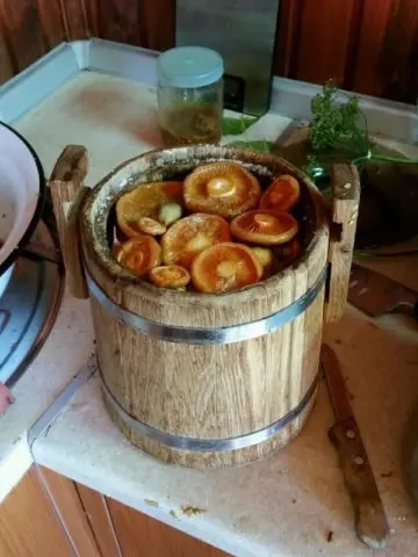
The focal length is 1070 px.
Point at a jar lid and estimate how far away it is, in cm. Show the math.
Location: (189, 66)
Opposite edges: (157, 69), (222, 65)
Span in pixels = sqrt((222 - 157)^2 + (69 - 65)^2) = 65 px
Real span: about 8.8 cm
Distance = focal length * real span / span in pixels = 1070 * 8.8 / 65 = 144.9 cm
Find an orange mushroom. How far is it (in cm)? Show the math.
Location: (221, 189)
Opposite edges: (185, 188), (260, 190)
Span in pixels = sqrt((260 - 185)^2 + (190 - 188)^2) = 75 px
Real span: about 7.3 cm
Distance = focal length * real span / span in pixels = 1070 * 7.3 / 75 = 104.1 cm
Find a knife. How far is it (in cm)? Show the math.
Location: (353, 458)
Opposite edges: (323, 345), (376, 547)
Span in pixels = sqrt((376 - 323)^2 + (547 - 345)^2) = 209 px
Real span: about 21.1 cm
Distance = focal length * real span / span in pixels = 1070 * 21.1 / 209 = 108.0 cm
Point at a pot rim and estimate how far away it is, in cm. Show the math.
Location: (175, 295)
Opposite edges: (83, 234), (322, 209)
Span in pixels = sqrt((322 - 83)^2 + (234 - 209)^2) = 240 px
Real span: about 21.7 cm
Distance = focal length * real span / span in pixels = 1070 * 21.7 / 240 = 96.7 cm
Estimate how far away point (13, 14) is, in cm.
159.0
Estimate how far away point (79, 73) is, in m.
1.723
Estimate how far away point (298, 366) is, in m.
1.030
